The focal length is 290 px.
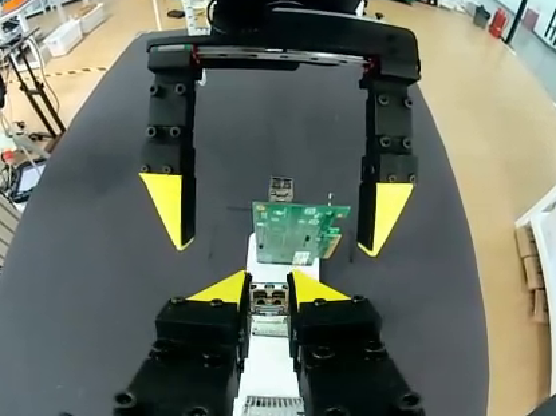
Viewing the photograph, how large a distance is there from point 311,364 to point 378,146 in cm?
9.7

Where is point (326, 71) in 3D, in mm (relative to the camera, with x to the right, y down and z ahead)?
(94, -262, 496)

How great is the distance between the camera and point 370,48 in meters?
0.11

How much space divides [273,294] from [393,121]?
0.315 ft

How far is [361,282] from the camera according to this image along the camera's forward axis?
304 mm

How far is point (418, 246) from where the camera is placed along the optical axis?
32.4 centimetres

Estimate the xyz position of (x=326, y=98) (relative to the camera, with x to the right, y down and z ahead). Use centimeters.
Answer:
(8.3, -18.8, 45.7)

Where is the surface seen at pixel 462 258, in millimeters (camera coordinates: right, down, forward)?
(241, 75, 313)

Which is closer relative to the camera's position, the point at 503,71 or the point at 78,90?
the point at 78,90

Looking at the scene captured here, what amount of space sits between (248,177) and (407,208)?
21.7 centimetres

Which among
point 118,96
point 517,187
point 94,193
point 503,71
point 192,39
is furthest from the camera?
point 503,71

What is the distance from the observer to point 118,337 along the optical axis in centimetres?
25.9

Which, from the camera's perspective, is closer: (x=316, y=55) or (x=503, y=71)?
(x=316, y=55)

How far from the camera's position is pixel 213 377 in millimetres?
63

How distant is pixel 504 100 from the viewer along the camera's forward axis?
171.9 cm

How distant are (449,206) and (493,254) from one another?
1113 mm

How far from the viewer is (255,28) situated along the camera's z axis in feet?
0.36

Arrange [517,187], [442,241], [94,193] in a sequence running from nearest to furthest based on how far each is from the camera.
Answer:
[442,241] < [94,193] < [517,187]

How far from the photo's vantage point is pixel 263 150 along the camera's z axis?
395 mm

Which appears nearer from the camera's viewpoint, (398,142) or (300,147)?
(398,142)

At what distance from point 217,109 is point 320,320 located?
1.374 feet

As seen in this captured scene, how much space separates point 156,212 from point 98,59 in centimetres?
245.4

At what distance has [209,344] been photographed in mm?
76
